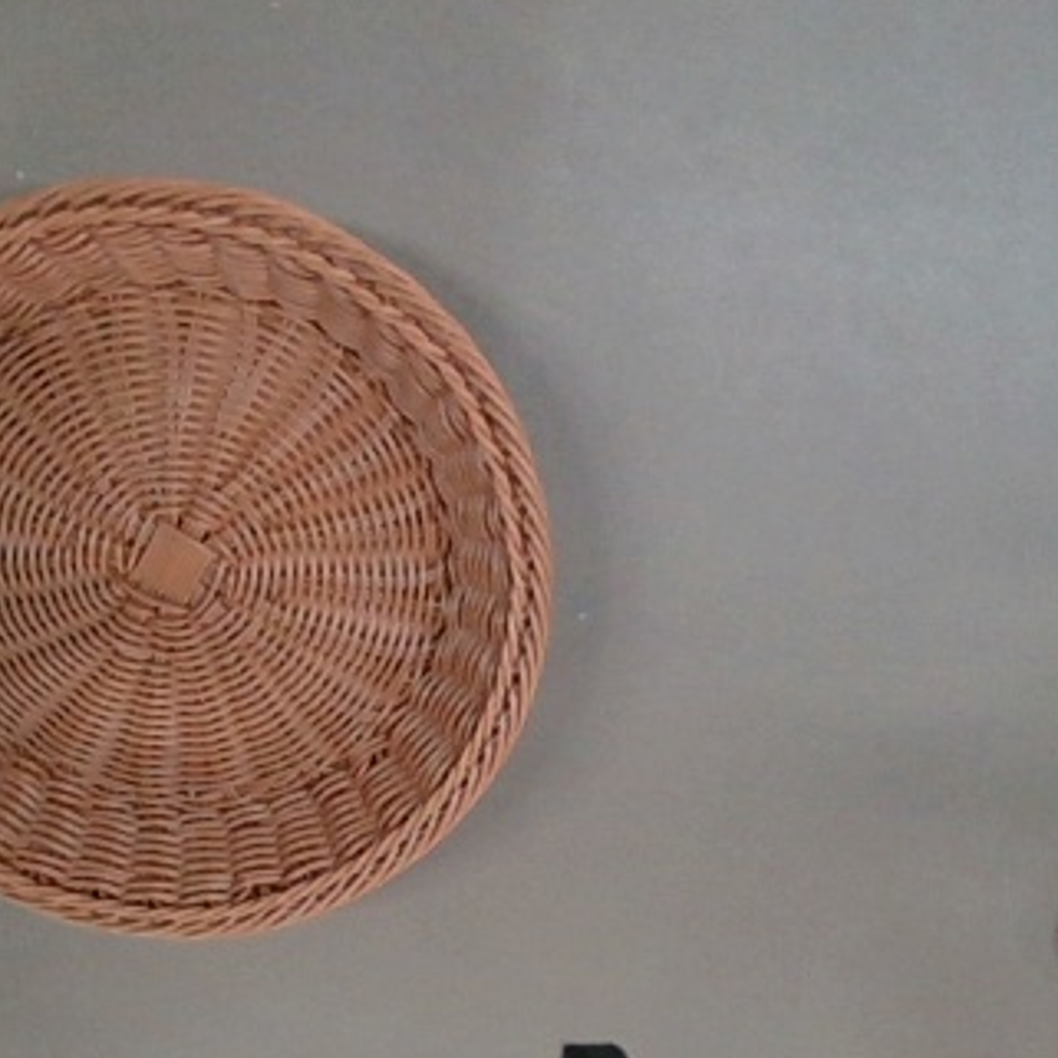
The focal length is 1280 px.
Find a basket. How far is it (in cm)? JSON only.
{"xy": [159, 519], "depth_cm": 51.3}
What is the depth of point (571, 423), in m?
0.511
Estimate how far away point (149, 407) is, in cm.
50.0
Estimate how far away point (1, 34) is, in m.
0.473
